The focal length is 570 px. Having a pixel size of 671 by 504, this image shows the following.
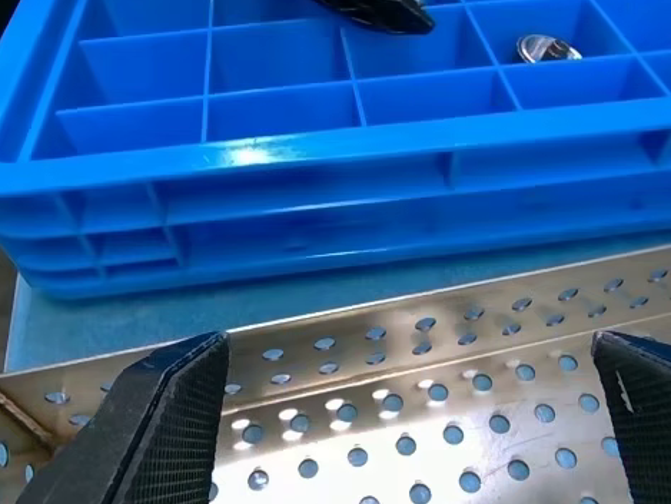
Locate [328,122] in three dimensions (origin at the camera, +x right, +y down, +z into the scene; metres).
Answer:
(-0.002, -0.049, 0.217)

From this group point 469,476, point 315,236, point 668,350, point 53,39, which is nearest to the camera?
point 668,350

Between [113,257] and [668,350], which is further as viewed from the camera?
[113,257]

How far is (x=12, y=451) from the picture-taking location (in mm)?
141

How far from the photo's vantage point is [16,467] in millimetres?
141

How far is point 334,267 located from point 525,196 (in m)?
0.07

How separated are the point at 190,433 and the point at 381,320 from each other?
0.08 metres

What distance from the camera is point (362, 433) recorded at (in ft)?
0.53

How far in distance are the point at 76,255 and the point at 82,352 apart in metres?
0.03

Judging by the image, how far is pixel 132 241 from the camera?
0.565ft

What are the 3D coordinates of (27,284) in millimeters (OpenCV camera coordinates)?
(-111, 12, 203)

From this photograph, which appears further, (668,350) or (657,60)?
(657,60)

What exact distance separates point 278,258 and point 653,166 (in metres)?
0.12

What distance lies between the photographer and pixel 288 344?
5.82 inches

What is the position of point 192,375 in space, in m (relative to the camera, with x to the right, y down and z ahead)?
(-0.021, 0.018, 0.082)

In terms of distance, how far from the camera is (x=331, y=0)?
24.1cm

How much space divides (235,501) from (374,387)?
0.05 m

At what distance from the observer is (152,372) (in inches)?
3.01

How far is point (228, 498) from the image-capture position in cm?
15.0

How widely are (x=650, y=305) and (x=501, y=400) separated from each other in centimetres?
5.8

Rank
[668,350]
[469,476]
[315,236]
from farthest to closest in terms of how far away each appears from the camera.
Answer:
1. [315,236]
2. [469,476]
3. [668,350]

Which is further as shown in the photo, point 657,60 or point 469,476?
point 657,60

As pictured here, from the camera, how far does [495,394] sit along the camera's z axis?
0.17 metres
